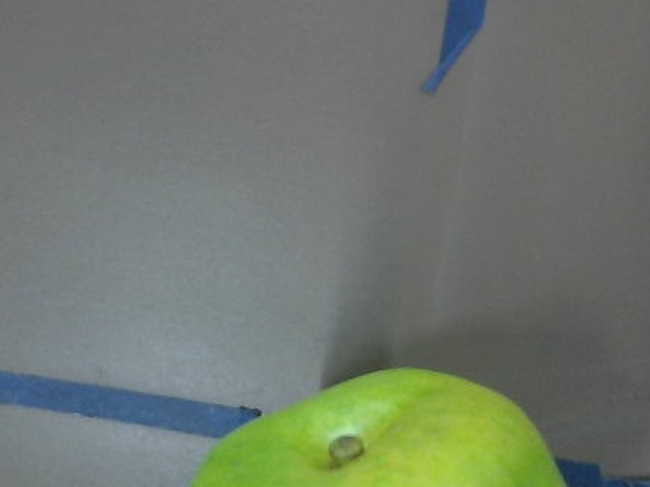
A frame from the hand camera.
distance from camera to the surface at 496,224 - 18.5 centimeters.
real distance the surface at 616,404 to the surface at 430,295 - 5.7 centimeters.
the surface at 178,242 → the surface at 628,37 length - 13.1 centimeters.
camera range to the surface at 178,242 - 19.8 centimeters.
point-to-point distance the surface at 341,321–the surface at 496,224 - 5.0 centimeters.
